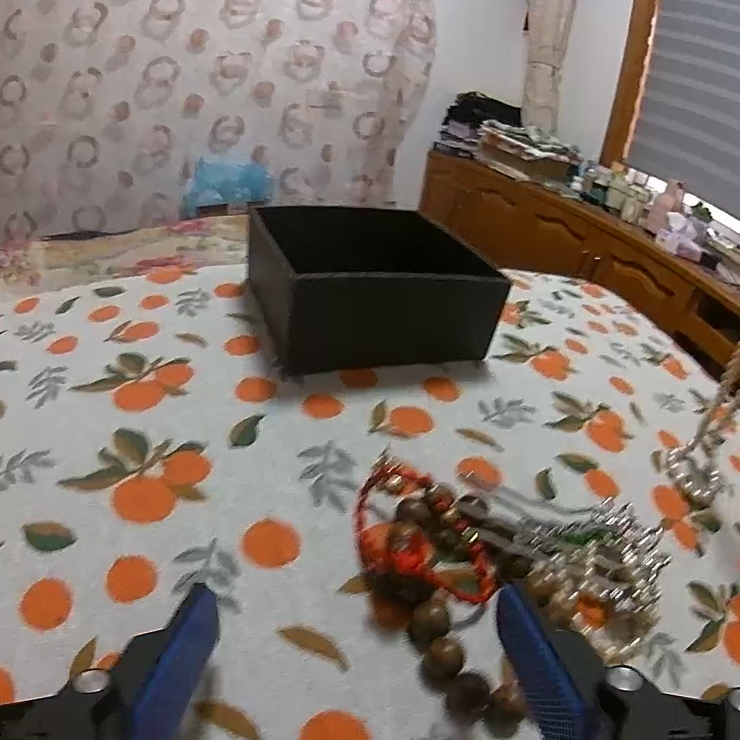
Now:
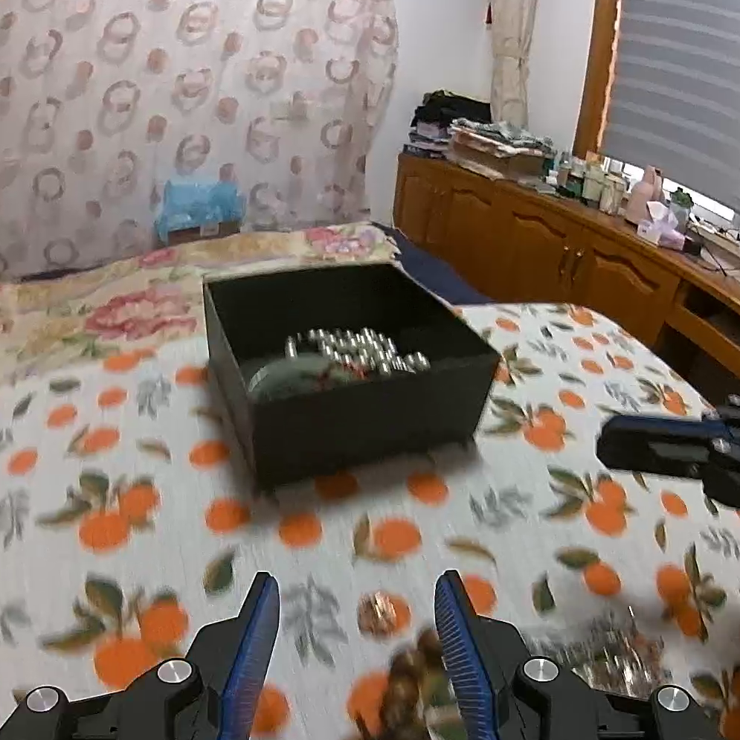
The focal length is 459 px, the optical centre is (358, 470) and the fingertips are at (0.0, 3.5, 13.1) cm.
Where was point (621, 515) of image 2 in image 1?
[619, 438]
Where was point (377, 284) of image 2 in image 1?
[407, 227]
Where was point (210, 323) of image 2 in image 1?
[253, 243]
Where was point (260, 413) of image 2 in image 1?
[302, 292]
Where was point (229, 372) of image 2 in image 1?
[269, 279]
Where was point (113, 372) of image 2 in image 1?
[156, 283]
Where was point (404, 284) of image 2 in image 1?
[431, 229]
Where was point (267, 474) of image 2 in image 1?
[295, 365]
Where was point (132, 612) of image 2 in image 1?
[157, 457]
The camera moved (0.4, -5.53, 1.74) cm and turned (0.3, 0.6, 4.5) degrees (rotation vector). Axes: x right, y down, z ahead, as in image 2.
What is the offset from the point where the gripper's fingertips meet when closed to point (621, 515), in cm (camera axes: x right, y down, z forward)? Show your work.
Match in image 1: (619, 438)
Lens distortion: too large to triangulate
Estimated depth: about 22.7 cm
Right of the camera: about 14.8 cm
Down from the camera: about 2.5 cm
Offset = (right, down, depth) - fingertips = (14.8, 2.5, 22.7) - (0.0, 3.5, 13.1) = (14.8, -1.0, 9.6) cm
Between the fingers? no
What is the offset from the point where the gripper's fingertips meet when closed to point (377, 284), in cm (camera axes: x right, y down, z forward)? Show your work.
Match in image 1: (407, 227)
Lens distortion: too large to triangulate
Estimated depth: about 29.6 cm
Right of the camera: about 1.3 cm
Down from the camera: about -12.7 cm
Offset = (right, down, depth) - fingertips = (1.3, -12.7, 29.6) - (0.0, 3.5, 13.1) = (1.3, -16.2, 16.5) cm
Between the fingers? no
